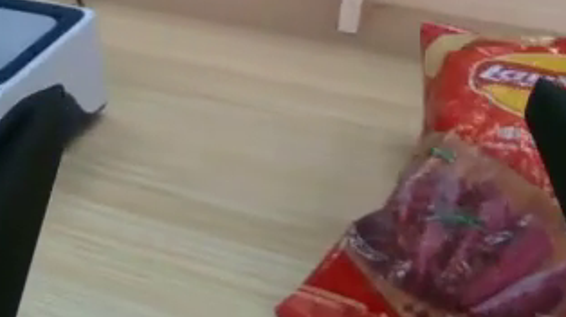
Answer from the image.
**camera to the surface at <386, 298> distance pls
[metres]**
0.230 m

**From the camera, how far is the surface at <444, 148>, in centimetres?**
24.6 cm

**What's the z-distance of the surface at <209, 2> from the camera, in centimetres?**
57.0 cm

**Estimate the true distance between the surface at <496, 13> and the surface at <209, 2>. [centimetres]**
27.7 cm

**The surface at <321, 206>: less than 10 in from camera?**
No

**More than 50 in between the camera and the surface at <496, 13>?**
No

